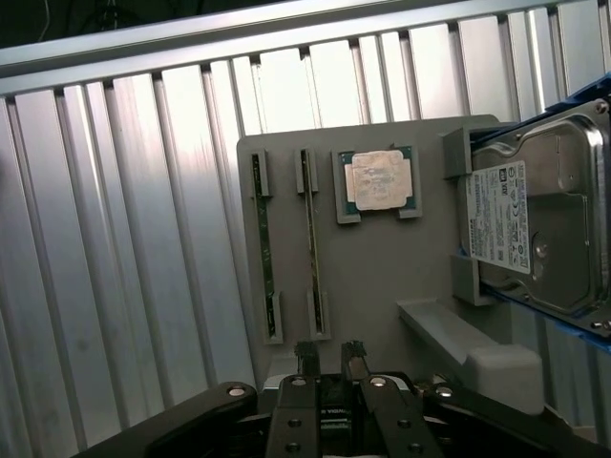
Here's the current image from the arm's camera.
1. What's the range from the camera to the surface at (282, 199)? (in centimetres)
around 29.4 cm
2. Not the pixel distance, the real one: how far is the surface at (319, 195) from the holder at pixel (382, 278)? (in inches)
around 3.3 in
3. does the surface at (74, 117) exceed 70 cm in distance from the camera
no
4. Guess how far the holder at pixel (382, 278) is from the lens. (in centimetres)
around 29.9 cm
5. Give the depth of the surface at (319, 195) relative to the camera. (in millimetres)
around 294 mm
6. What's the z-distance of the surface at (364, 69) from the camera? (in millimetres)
around 300 mm
